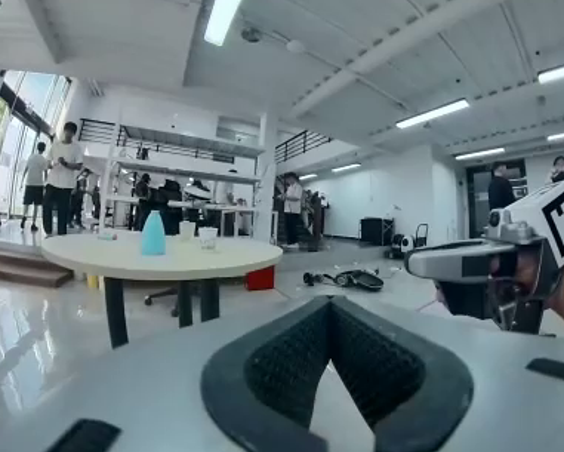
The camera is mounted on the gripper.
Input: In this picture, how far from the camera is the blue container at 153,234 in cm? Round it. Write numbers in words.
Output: seventy-one centimetres
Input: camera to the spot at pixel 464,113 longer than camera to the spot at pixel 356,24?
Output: yep
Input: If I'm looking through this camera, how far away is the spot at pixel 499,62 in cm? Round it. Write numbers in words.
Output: one hundred forty-eight centimetres
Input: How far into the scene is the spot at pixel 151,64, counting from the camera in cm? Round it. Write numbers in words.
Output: two hundred fifty-four centimetres
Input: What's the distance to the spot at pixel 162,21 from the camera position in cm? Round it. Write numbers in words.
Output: one hundred seventy-six centimetres
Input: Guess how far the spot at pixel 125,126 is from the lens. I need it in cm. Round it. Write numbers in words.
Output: two hundred thirty-one centimetres
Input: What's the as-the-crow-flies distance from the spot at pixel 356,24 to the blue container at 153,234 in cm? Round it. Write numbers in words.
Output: two hundred fifty-four centimetres
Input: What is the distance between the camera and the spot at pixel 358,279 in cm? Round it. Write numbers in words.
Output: two hundred eighty-nine centimetres
